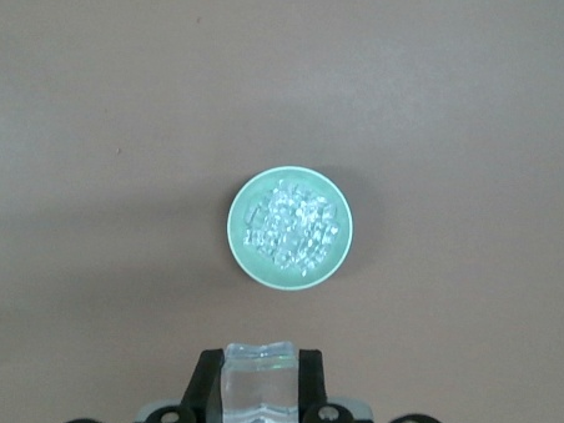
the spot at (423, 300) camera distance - 57.9 cm
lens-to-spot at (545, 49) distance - 53.1 cm
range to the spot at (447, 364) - 59.1 cm
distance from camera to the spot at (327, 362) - 59.6 cm
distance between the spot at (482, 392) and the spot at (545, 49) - 41.5 cm
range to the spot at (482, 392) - 59.5 cm
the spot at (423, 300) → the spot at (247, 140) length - 28.3 cm
